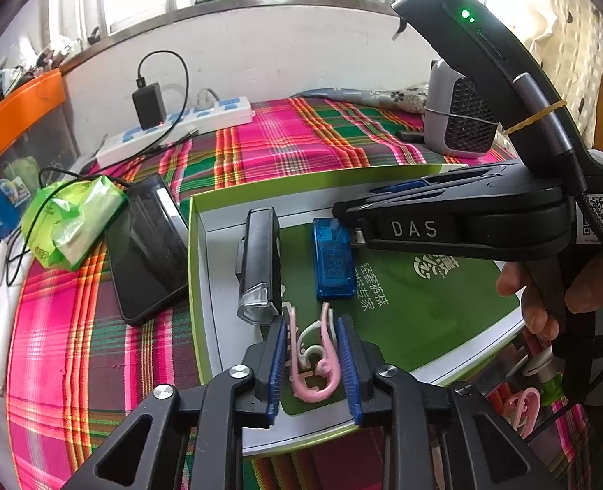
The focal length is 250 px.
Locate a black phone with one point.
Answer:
[146,245]

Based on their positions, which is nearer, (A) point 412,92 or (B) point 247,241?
(B) point 247,241

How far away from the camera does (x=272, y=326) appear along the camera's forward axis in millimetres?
108

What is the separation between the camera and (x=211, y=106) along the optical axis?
13.18 inches

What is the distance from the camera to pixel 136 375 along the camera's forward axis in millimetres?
116

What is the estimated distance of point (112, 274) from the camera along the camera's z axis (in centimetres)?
15.2

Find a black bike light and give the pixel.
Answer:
[258,261]

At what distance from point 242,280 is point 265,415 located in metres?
0.071

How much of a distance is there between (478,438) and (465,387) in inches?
0.91

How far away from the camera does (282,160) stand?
9.67 inches

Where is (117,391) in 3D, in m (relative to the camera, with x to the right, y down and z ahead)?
(-0.116, 0.088, 0.107)

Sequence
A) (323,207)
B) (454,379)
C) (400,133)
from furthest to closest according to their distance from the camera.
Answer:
(400,133) → (323,207) → (454,379)

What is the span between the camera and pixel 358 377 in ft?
0.233

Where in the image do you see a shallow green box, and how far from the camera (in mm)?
(442, 306), 140 mm

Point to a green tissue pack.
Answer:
(72, 220)

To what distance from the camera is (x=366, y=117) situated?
36.0 centimetres

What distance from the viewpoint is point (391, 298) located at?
0.144m

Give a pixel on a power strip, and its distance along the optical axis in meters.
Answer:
[178, 125], 0.303 meters

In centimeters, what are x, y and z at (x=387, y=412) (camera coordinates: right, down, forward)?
(2.5, 4.9, 5.9)

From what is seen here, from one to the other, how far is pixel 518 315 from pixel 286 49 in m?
0.507

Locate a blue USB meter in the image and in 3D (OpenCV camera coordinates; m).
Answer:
(333, 259), at (0.018, 0.008, 0.143)

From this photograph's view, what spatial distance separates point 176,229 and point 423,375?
0.640ft

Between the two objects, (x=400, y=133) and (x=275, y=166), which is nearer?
(x=275, y=166)
